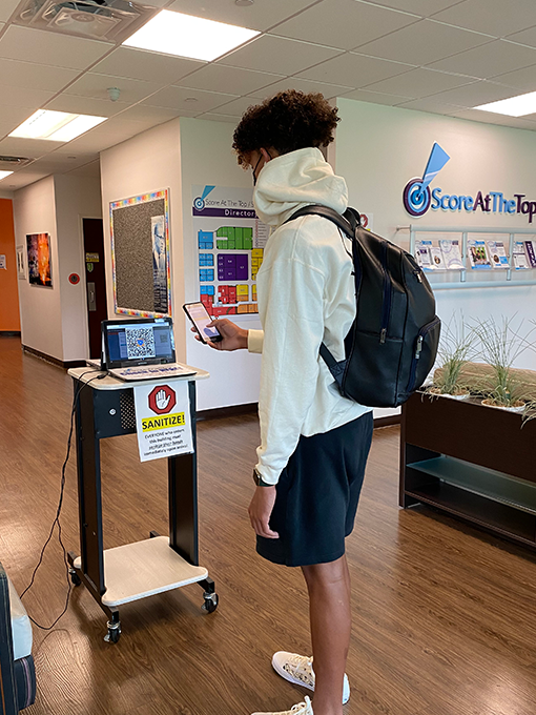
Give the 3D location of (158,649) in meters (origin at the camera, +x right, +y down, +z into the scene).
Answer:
(-0.40, 1.08, 2.31)

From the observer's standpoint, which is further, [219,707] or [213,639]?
[213,639]

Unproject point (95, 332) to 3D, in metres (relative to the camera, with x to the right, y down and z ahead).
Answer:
(-2.53, -0.36, 9.33)

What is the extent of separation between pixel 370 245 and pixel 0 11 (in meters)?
2.80

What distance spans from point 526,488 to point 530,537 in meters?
0.37

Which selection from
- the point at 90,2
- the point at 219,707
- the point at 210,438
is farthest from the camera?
the point at 210,438

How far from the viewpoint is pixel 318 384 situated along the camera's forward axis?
1.63 metres

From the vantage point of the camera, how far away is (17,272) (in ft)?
38.6

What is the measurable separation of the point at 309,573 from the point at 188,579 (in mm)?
942

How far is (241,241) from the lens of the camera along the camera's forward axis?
19.6 ft

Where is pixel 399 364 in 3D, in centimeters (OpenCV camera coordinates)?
(33, 2, 158)

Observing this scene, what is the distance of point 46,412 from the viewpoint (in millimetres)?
6226

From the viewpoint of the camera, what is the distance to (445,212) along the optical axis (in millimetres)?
5889

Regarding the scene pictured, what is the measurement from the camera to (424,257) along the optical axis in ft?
18.6

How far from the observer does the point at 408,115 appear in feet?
18.3

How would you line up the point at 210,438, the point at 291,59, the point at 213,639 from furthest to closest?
the point at 210,438, the point at 291,59, the point at 213,639

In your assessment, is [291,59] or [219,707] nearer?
[219,707]

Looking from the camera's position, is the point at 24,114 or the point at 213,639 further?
the point at 24,114

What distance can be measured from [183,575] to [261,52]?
10.3 ft

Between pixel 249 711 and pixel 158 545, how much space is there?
1.00m

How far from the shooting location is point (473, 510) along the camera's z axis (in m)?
3.35

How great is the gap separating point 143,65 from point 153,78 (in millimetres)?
278

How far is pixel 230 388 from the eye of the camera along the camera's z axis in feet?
19.9
